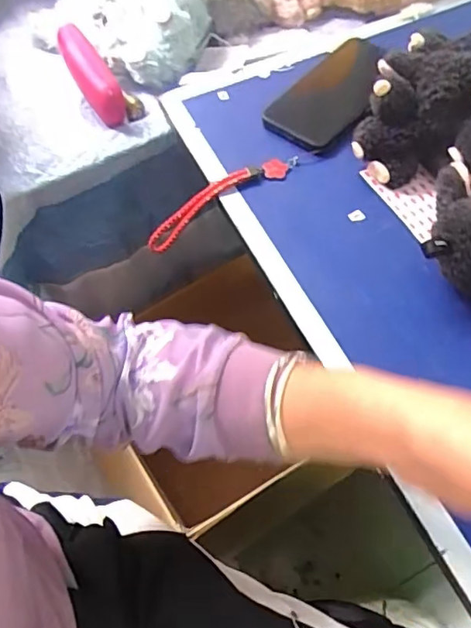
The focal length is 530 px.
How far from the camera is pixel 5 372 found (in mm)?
275

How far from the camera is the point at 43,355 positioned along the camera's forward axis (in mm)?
308

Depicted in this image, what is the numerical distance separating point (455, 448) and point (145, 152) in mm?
458

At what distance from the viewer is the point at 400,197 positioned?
1.597 feet

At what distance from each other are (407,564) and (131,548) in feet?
1.694

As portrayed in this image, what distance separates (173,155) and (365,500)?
57.7 centimetres

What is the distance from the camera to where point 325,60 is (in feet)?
1.948

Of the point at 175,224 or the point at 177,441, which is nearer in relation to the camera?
the point at 177,441

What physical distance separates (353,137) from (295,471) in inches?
14.40

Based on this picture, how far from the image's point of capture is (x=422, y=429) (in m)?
0.266

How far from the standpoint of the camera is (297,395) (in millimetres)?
318

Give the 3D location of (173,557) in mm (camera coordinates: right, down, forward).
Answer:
(-52, 204, 442)

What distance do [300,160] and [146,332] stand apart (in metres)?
0.240

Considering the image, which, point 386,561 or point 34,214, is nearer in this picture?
point 34,214

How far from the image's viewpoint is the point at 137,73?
597 millimetres

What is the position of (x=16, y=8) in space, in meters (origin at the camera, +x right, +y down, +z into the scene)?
(-0.280, -0.391, 0.692)

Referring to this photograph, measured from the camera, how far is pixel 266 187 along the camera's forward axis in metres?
0.503

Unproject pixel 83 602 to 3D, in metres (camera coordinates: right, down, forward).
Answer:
(-0.110, 0.208, 0.381)

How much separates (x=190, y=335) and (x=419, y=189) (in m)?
0.262

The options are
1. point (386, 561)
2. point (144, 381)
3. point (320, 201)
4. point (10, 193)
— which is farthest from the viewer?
point (386, 561)

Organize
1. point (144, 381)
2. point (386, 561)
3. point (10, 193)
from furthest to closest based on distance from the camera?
point (386, 561) → point (10, 193) → point (144, 381)

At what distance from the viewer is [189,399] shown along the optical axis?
1.157ft
